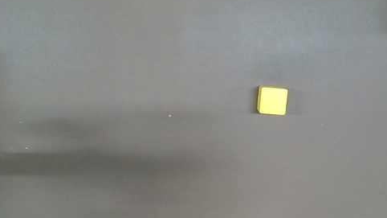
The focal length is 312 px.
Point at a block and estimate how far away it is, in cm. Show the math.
Pixel: (273, 99)
Edges: (257, 99), (286, 101)
Size in pixels = sqrt((286 - 257)^2 + (101 - 99)^2) = 29 px
Physical size ≈ 5.6 cm
Depth = focal length * physical size / size in pixels = 312 * 5.6 / 29 = 60.2 cm
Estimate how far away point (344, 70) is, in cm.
62.3
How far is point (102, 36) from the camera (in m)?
0.610
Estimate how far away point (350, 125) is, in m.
0.645
